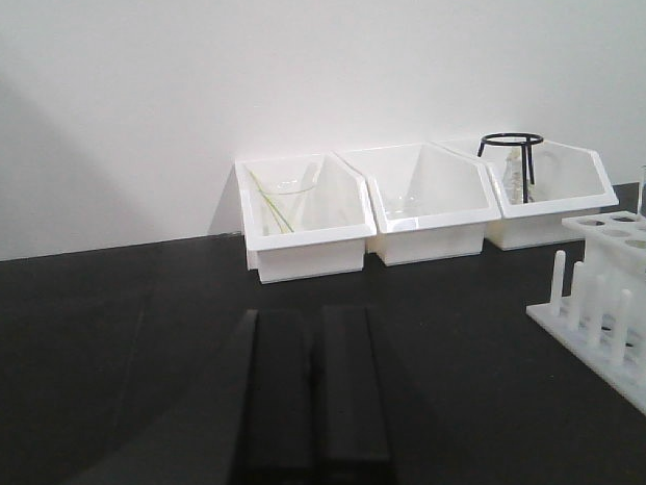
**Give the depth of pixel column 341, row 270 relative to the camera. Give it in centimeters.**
64.4 cm

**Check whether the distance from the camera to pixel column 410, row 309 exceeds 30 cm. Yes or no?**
Yes

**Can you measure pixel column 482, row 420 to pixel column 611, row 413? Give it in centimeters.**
9.3 cm

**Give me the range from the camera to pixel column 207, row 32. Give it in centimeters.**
71.1 cm

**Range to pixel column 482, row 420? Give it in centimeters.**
39.1 cm

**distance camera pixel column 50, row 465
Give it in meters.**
0.371 m

